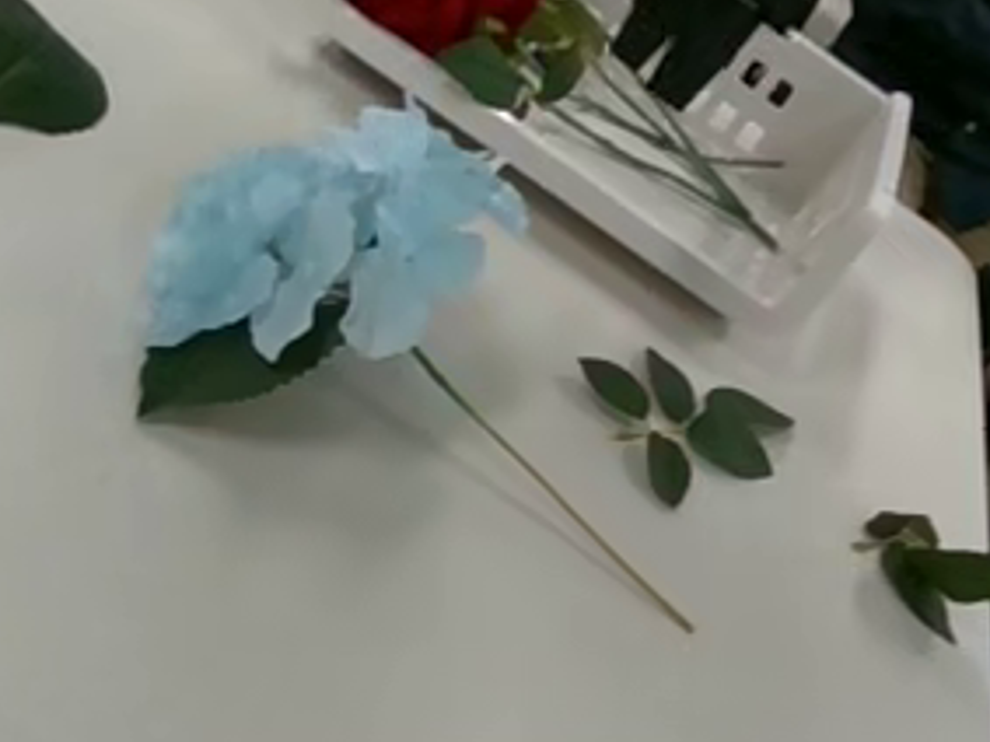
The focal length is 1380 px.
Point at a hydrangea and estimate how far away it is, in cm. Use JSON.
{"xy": [390, 215], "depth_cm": 54.9}
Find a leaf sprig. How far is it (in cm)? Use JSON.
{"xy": [669, 418], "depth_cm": 72.0}
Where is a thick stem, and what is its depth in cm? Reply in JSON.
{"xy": [659, 596], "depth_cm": 60.5}
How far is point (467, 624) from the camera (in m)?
0.53
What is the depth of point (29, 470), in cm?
47.6
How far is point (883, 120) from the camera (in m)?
0.95
